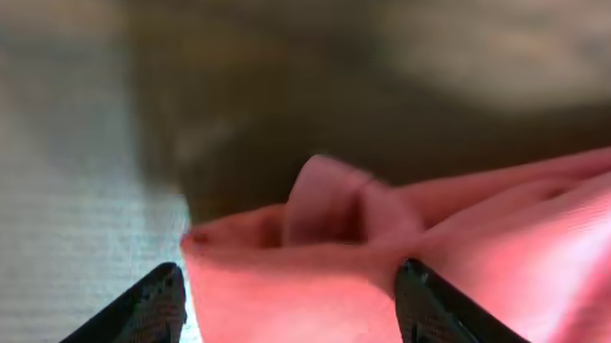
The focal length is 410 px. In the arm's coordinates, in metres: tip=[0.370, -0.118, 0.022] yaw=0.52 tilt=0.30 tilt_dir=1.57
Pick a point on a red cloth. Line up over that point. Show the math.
Red cloth: at (553, 236)
Spot straight below the gripper: (282, 263)
Error right in the image ≈ 0.078 m
Error up in the image ≈ 0.003 m
Image right, in the arm's axes = (cos(yaw), sin(yaw)) = (cos(0.52), sin(0.52)) = (0.868, 0.497)
Image up, in the arm's axes = (-sin(yaw), cos(yaw)) = (-0.497, 0.868)
Move = error right × image right + error up × image up = 0.078 × (0.868, 0.497) + 0.003 × (-0.497, 0.868) = (0.066, 0.041) m
New position = tip + move = (0.370, -0.118) + (0.066, 0.041) = (0.436, -0.077) m
Length of the move = √(0.066² + 0.041²) = 0.078 m
Already lined up (within 0.02 m)? 0.078 ≥ 0.02, so no
